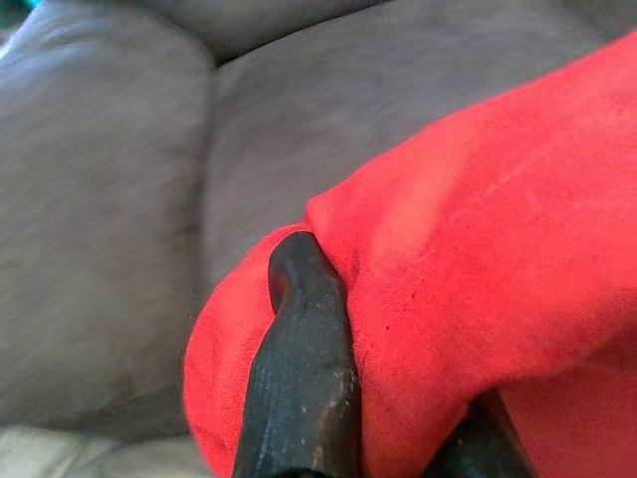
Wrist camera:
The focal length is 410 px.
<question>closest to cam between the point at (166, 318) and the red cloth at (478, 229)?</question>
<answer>the red cloth at (478, 229)</answer>
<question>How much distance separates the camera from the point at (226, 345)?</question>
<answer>10.0 cm</answer>
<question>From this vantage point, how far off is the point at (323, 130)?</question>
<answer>42.6 cm</answer>
